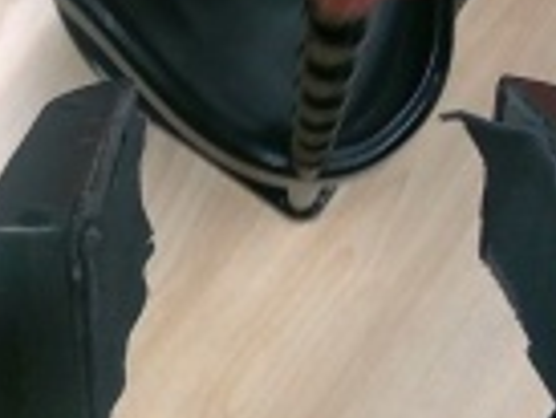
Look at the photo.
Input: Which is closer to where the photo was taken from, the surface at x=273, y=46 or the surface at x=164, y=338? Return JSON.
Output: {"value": "surface at x=273, y=46"}
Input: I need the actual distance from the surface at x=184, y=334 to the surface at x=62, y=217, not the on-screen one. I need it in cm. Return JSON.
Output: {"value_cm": 36.9}
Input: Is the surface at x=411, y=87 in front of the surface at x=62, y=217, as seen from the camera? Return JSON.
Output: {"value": false}
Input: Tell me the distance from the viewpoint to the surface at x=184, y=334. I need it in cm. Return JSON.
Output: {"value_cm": 44.4}
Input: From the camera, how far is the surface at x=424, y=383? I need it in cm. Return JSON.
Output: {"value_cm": 44.0}
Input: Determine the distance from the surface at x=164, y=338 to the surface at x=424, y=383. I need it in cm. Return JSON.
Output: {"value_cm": 13.0}
